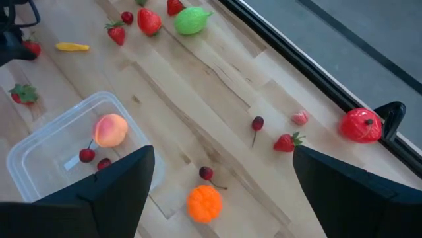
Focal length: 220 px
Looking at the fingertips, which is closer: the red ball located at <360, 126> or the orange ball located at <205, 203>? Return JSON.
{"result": "orange ball"}
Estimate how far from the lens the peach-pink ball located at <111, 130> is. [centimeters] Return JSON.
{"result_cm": 33.1}
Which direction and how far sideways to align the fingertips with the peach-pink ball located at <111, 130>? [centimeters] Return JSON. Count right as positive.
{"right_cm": -16.4}
